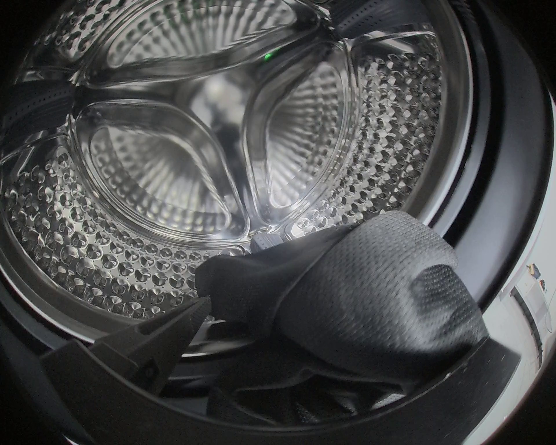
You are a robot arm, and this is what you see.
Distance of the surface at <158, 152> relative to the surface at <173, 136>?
3.3 centimetres

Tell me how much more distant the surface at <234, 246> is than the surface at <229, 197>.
4.8 centimetres

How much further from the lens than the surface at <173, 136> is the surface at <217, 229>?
11.8 centimetres

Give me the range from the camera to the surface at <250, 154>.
22.5 centimetres

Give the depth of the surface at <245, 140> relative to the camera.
20.8 centimetres

